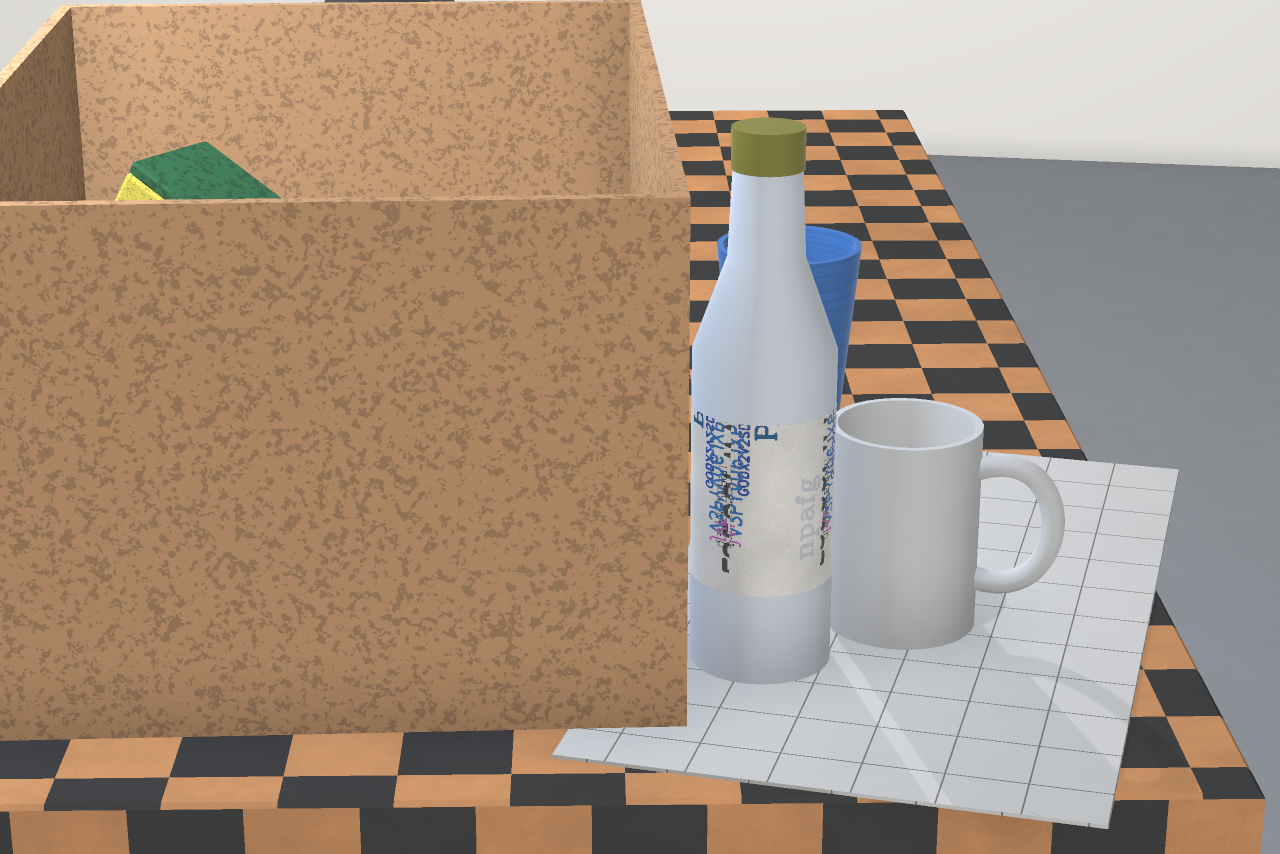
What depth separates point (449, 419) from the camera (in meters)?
0.970

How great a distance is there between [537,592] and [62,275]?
0.220 m

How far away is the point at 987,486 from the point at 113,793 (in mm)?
493

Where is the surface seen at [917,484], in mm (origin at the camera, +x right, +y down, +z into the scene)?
(117, 24, 1062)

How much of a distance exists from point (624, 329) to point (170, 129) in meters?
0.453

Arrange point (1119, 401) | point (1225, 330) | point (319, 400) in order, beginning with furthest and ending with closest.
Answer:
point (1225, 330), point (1119, 401), point (319, 400)

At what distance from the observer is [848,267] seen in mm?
1267

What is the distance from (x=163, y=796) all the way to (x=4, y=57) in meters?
3.978

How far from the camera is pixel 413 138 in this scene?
133.3 cm

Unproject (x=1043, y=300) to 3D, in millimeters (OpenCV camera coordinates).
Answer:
(588, -184, 3683)

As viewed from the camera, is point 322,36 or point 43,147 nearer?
point 43,147

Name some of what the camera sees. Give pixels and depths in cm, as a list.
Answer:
- mug (921, 523): 106.8 cm

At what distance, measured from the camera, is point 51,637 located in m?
0.994

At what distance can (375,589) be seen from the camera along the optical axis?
993 millimetres

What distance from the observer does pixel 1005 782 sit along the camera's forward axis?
976 millimetres

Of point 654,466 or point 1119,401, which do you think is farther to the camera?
point 1119,401

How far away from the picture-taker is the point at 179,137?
132.7cm

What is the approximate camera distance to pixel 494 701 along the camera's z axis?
1012mm
